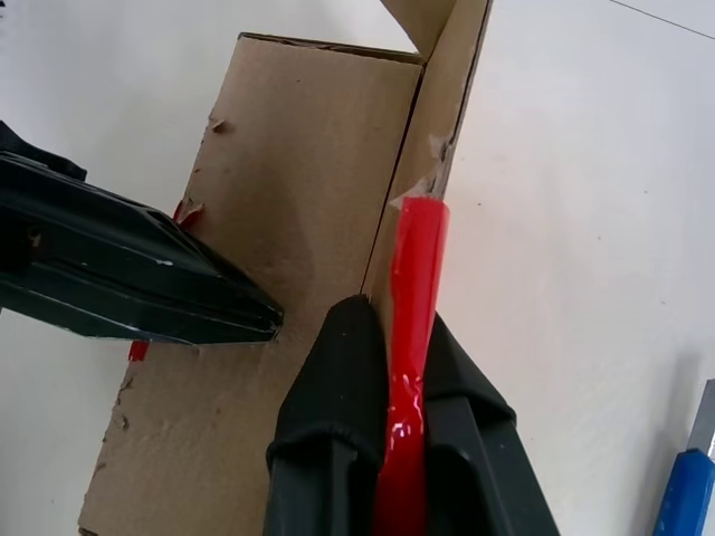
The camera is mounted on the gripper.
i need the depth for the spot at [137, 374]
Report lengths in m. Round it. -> ~0.11 m
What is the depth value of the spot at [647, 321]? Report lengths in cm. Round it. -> ~20 cm
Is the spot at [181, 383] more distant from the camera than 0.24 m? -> No
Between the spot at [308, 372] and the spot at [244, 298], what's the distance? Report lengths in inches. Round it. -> ~2 in
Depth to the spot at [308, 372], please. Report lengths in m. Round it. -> ~0.06 m
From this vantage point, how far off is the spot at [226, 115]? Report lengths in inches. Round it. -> ~5 in
